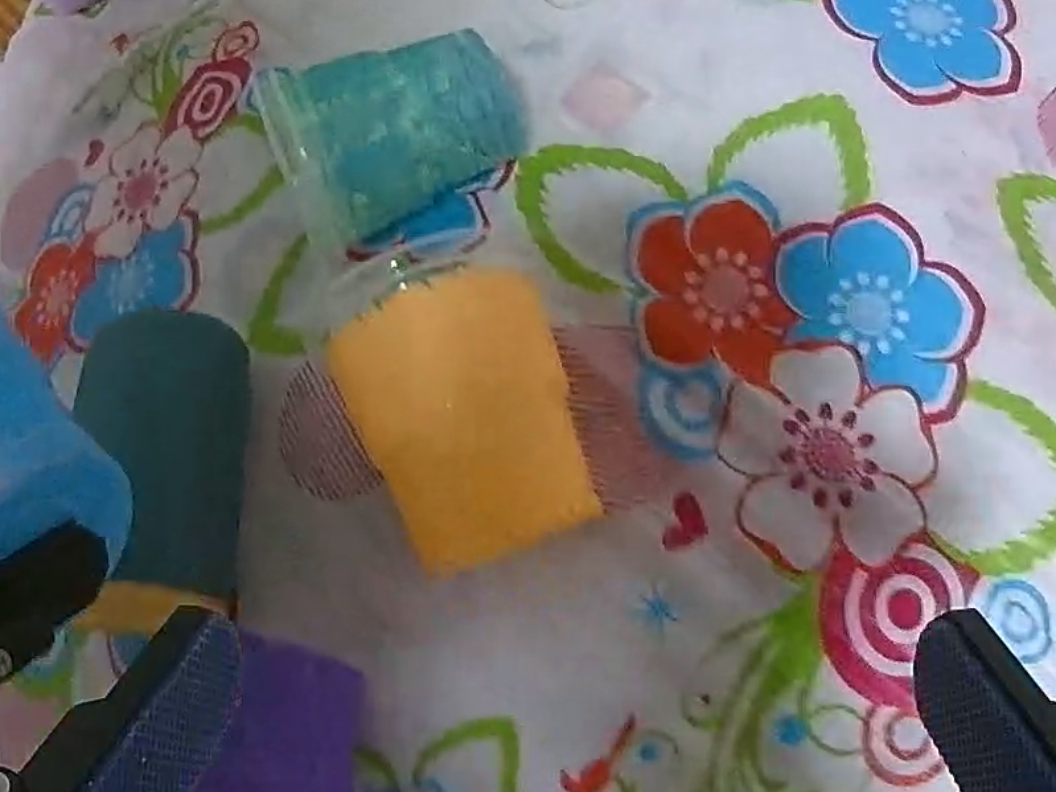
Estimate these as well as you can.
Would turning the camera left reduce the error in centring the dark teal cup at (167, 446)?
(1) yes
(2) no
1
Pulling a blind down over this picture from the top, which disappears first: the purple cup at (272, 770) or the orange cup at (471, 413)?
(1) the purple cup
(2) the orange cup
2
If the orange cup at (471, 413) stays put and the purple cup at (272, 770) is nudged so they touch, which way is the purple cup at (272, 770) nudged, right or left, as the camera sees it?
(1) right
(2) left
1
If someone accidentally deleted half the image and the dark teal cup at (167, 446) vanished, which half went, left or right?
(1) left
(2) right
1
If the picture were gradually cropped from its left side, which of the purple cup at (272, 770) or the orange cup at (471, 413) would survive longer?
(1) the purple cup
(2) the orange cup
2
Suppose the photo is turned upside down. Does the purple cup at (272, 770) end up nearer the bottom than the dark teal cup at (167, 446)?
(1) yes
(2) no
2
